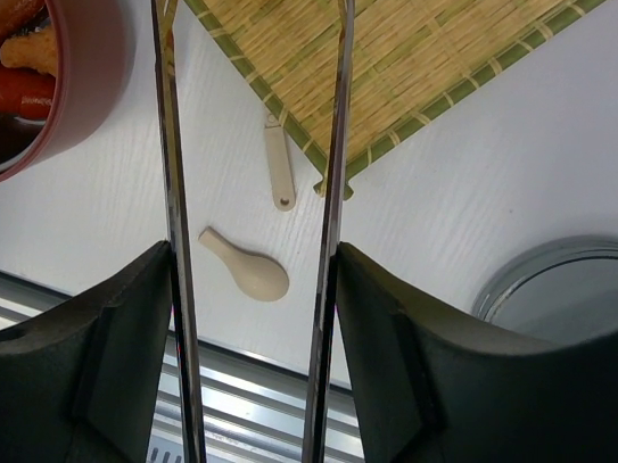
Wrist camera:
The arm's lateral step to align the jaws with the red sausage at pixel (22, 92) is 14.4 centimeters to the left.
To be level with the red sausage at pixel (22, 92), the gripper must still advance 14.5 centimeters.
